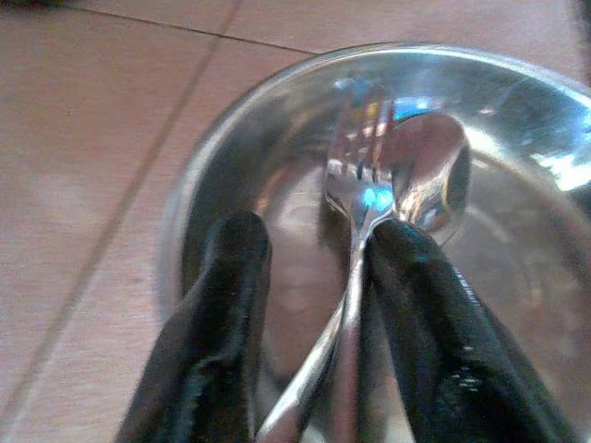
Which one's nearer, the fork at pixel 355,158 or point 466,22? The fork at pixel 355,158
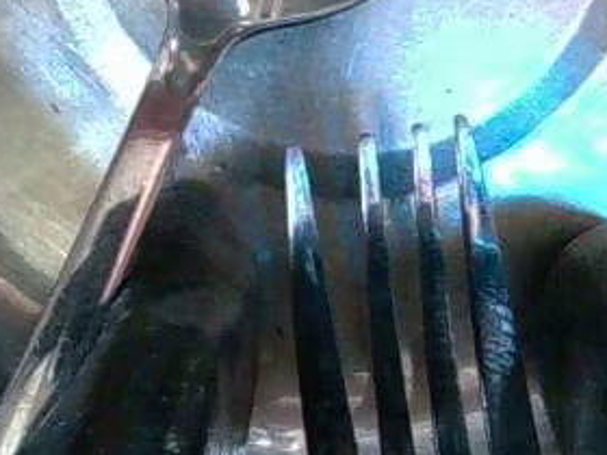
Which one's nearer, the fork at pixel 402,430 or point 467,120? The fork at pixel 402,430
